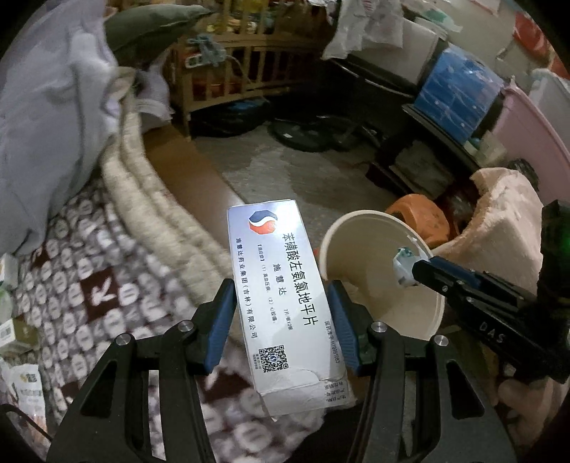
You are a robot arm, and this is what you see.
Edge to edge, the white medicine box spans 44 mm.
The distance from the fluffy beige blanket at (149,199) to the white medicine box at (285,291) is 166 mm.
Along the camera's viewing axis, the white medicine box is 107 mm out.
